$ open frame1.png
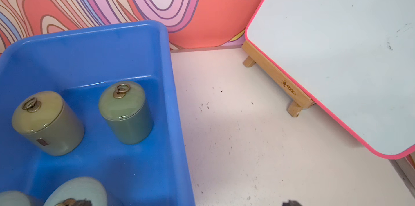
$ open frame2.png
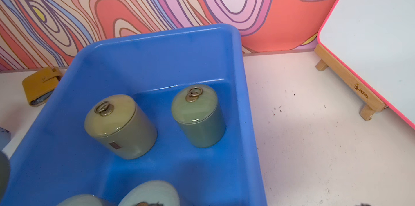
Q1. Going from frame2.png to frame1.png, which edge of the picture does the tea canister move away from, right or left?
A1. right

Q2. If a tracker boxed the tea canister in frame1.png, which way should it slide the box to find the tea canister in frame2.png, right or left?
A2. right

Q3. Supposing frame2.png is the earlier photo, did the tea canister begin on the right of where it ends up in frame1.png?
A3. yes

